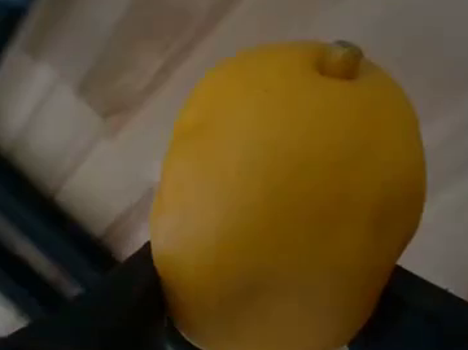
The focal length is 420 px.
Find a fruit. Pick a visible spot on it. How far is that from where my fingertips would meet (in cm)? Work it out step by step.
Where the fingertips would meet: at (256, 263), depth ≈ 11.0 cm
Fruit: at (291, 197), depth ≈ 6.2 cm
Forward = object depth − fingertip depth = 6.2 − 11.0 = -4.8 cm
Right of the fingertips ≈ 0.1 cm
Down from the fingertips ≈ -1.8 cm
Total distance = √(forward² + right² + down²) = √((-4.8)² + 0.1² + (-1.8)²) = 5.1 cm
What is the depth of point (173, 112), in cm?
18.1
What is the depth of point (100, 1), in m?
0.168
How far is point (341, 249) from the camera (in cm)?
6.5
